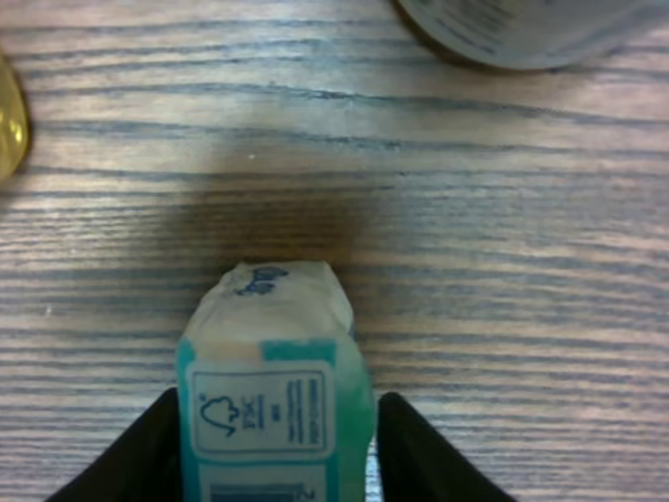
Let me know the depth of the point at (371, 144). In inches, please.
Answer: That's 4.1 inches.
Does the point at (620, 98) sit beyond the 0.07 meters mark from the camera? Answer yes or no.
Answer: Yes.
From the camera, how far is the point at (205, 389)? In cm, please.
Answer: I'd say 5.6 centimeters.
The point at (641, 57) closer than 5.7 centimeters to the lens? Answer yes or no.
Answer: No.
